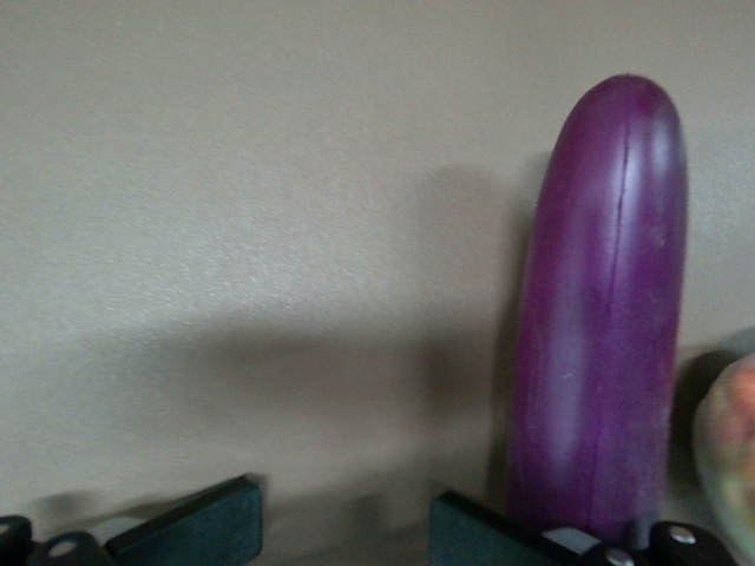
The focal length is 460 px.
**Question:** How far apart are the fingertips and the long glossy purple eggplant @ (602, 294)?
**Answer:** 10.4 cm

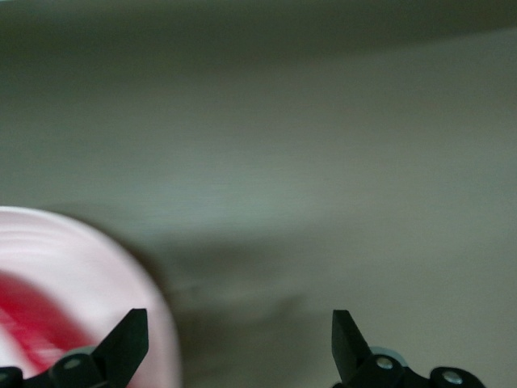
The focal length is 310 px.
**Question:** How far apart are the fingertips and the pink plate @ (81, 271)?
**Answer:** 10.7 cm

